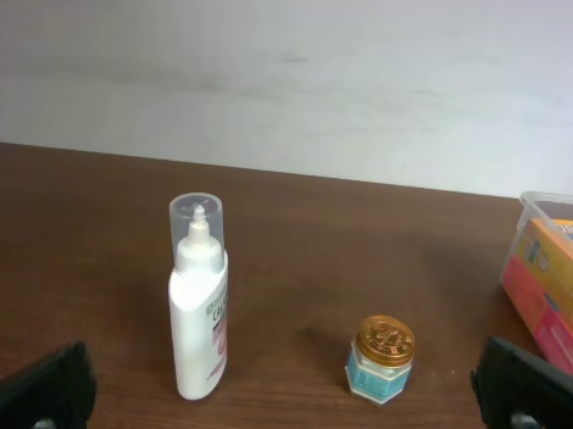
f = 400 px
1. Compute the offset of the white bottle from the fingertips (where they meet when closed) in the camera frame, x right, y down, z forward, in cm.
(-5.1, -0.3, 13.1)
